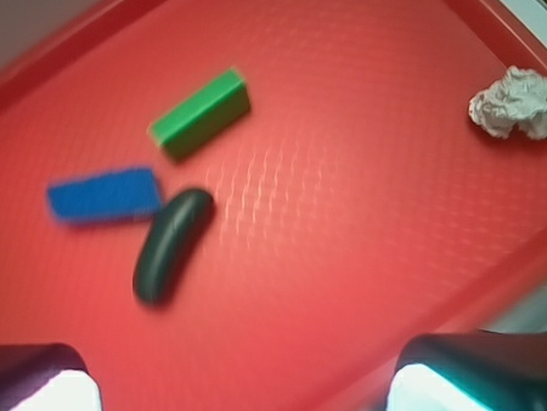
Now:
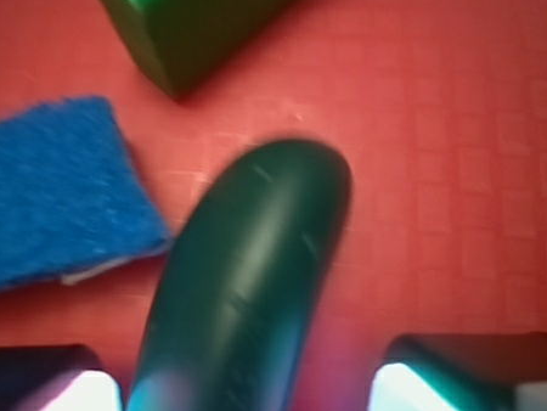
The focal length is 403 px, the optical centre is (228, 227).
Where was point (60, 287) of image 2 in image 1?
[132, 221]
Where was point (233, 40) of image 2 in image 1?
[195, 146]
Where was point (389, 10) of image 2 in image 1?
[254, 139]
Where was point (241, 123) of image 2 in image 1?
[194, 174]
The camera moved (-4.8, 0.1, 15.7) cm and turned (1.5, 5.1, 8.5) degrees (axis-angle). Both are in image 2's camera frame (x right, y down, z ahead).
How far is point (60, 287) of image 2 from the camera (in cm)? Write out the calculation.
Match in image 1: (132, 221)
Lens distortion: small
With the camera's turn undone = (132, 221) rotated by (-1.5, -5.1, -8.5) degrees = (94, 249)
Parallax in y = 249 − 287 = -38 px
Pixels from centre = 249 − 227 = 22 px
Depth = (focal length × move down − pixels from centre × move ahead) / parallax = (403 × 0.1 − 22 × 15.7) / (-38) = (40.3 − 345.4) / (-38) = -305.1 / (-38) = 8.0 cm
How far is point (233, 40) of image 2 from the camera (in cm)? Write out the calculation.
Match in image 1: (195, 146)
Lens distortion: small
With the camera's turn undone = (195, 146) rotated by (-1.5, -5.1, -8.5) degrees = (148, 164)
Parallax in y = 164 − 40 = 124 px
Pixels from centre = 164 − 227 = -63 px
Depth = (focal length × move down − pixels from centre × move ahead) / parallax = (403 × 0.1 − (-63) × 15.7) / 124 = (40.3 − (-989.1)) / 124 = 1029.4 / 124 = 8.3 cm
